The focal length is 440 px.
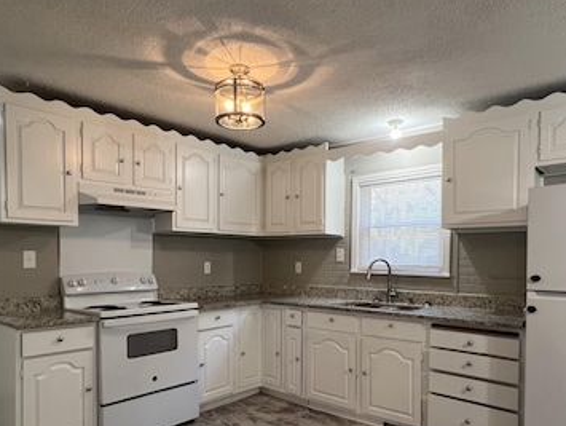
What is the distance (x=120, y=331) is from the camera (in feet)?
9.19

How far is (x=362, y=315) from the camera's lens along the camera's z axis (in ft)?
10.4

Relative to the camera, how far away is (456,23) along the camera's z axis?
205 centimetres

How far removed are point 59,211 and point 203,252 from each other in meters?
1.48

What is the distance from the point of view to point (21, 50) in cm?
240

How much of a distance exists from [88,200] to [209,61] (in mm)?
1266

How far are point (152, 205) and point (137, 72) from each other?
1024 mm

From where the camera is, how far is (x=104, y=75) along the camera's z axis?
270 cm

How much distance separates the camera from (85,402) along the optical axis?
263 cm

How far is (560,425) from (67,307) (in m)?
3.16

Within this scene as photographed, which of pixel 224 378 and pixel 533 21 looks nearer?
pixel 533 21

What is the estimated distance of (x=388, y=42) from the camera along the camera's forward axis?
2.23m

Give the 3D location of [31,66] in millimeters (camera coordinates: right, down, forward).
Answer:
(-1394, -791, 2595)

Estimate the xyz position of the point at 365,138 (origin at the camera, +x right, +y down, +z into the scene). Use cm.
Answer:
(72, -62, 384)

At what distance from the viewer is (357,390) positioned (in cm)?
313

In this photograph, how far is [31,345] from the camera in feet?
8.03

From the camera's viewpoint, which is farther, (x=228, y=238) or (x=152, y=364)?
(x=228, y=238)

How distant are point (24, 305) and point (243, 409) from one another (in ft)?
5.85

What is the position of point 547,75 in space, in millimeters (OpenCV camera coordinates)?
(1510, -762, 2557)

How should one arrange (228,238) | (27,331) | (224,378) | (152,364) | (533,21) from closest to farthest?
(533,21), (27,331), (152,364), (224,378), (228,238)

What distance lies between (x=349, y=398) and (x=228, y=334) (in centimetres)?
112

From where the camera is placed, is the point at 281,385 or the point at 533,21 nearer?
the point at 533,21

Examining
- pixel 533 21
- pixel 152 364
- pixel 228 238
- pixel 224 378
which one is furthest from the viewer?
pixel 228 238
